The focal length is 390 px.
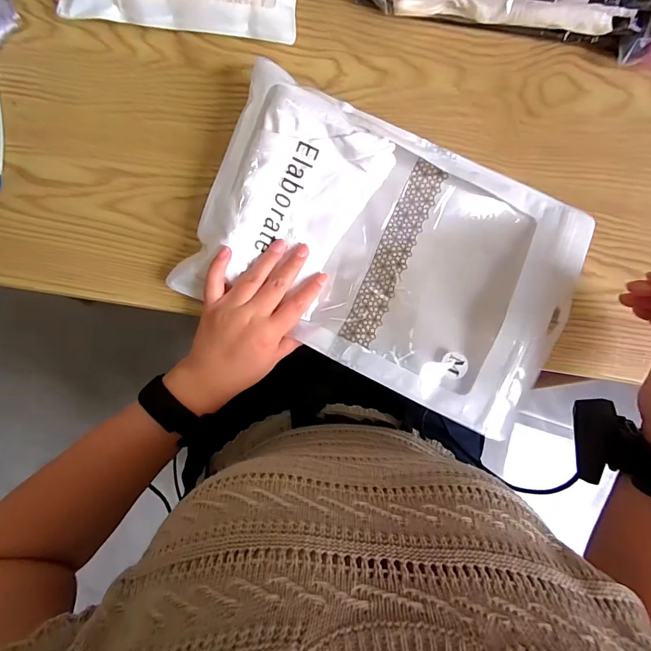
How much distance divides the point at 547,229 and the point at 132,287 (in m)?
0.409

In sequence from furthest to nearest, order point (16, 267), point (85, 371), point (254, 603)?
point (85, 371) > point (16, 267) > point (254, 603)

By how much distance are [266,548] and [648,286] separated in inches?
13.28

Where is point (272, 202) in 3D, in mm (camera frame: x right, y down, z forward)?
(-49, -112, 355)

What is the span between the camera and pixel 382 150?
0.362 m

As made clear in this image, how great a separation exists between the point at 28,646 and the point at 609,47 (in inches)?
25.44

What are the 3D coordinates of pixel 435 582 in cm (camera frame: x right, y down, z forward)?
(5.6, 13.0, 19.7)

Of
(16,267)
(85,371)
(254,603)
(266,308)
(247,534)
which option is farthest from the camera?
(85,371)

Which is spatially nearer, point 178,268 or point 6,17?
point 178,268

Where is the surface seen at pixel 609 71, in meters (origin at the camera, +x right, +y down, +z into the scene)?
(0.291, -0.259, 0.400)

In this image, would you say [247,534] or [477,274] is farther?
[477,274]

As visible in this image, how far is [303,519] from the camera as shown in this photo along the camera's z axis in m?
0.221

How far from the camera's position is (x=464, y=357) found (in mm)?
354

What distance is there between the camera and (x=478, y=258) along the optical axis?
1.246 ft

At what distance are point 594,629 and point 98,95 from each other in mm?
574

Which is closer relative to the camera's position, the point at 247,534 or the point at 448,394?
the point at 247,534

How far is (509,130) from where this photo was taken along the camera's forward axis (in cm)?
39.4

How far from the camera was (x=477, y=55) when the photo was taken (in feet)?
1.328

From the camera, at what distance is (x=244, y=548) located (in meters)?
0.207

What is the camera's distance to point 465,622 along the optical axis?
0.595 ft

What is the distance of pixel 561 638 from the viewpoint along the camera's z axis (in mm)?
181

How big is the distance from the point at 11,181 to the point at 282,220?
0.286 m
